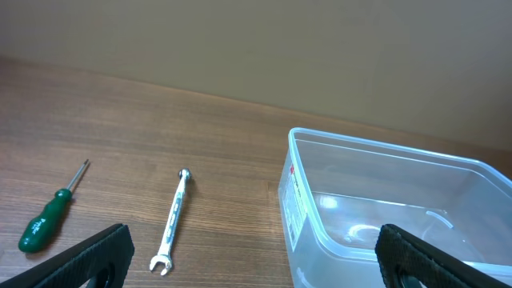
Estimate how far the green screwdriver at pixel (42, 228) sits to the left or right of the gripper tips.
20.0 cm to the left
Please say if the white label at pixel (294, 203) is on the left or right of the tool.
Right
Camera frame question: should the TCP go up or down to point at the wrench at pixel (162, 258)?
Down
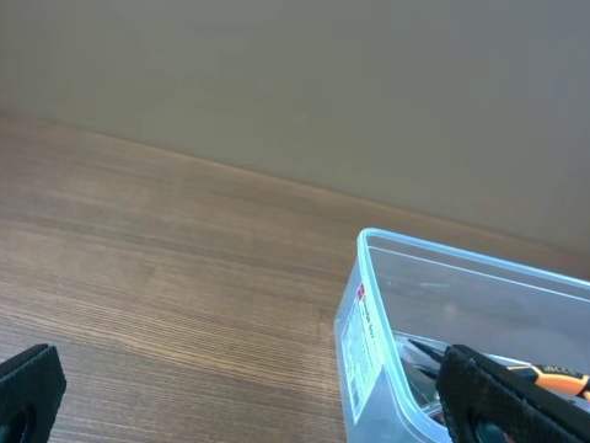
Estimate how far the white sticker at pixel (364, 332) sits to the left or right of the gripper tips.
7.2 cm to the right
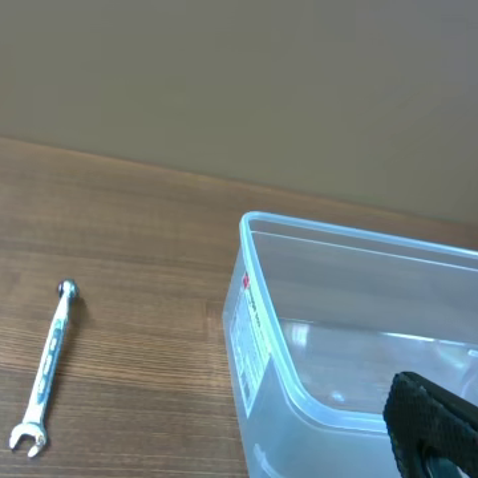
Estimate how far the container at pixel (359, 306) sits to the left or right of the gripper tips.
15.2 cm to the right
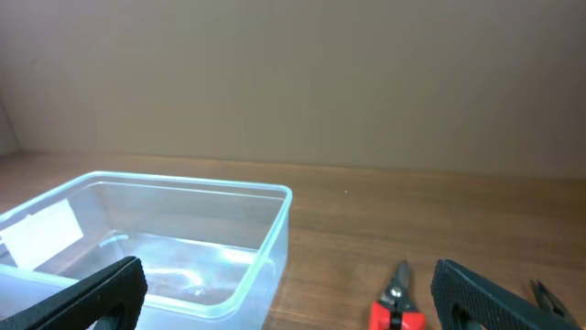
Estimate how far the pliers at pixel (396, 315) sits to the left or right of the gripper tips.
10.1 cm to the right
